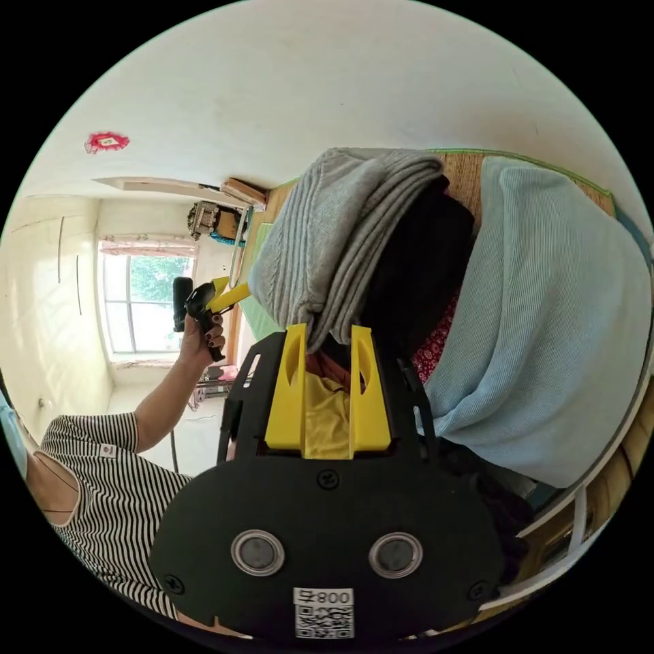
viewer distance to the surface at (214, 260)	277 centimeters
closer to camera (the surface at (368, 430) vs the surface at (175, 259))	the surface at (368, 430)
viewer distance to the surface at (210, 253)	267 centimeters
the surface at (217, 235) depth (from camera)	222 centimeters
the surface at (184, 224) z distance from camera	224 centimeters
